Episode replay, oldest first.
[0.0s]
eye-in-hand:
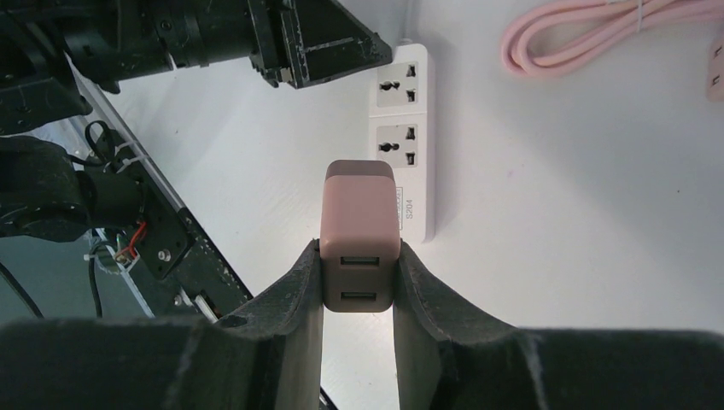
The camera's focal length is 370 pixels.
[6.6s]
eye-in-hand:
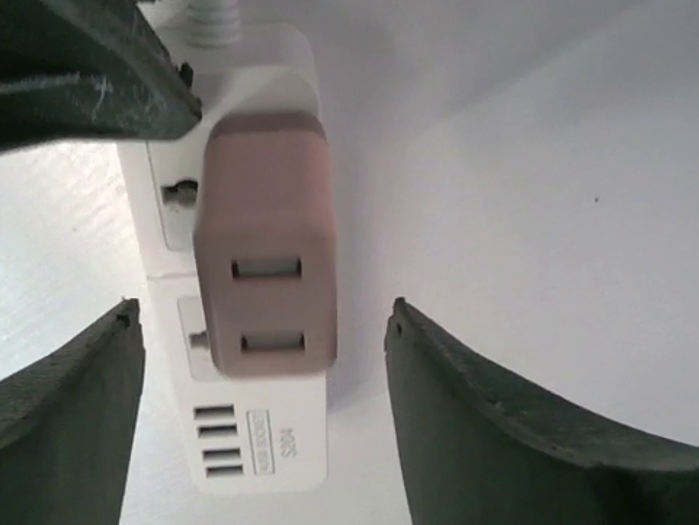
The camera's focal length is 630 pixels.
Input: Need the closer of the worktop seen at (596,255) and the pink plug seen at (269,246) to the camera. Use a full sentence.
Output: Comparing the worktop seen at (596,255) and the pink plug seen at (269,246), the smaller distance from the camera belongs to the pink plug.
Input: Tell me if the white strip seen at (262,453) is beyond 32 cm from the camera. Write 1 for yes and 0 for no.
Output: 0
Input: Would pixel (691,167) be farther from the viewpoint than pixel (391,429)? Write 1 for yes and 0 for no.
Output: 0
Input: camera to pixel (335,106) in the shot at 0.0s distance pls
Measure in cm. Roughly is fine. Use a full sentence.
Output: The camera's distance to pixel (335,106) in the shot at 0.0s comes out to 34 cm.
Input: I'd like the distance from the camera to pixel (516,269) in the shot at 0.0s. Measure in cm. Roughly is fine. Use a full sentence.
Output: Looking through the camera, pixel (516,269) in the shot at 0.0s is about 28 cm away.
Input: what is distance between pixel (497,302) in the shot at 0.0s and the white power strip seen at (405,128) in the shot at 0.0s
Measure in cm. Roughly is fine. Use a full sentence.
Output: Going straight from pixel (497,302) in the shot at 0.0s to the white power strip seen at (405,128) in the shot at 0.0s covers 16 cm.
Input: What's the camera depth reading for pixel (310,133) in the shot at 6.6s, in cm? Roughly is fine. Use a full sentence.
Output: Pixel (310,133) in the shot at 6.6s is at a depth of 13 cm.
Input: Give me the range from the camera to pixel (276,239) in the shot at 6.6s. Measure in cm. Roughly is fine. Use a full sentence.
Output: The z-distance from the camera to pixel (276,239) in the shot at 6.6s is 11 cm.
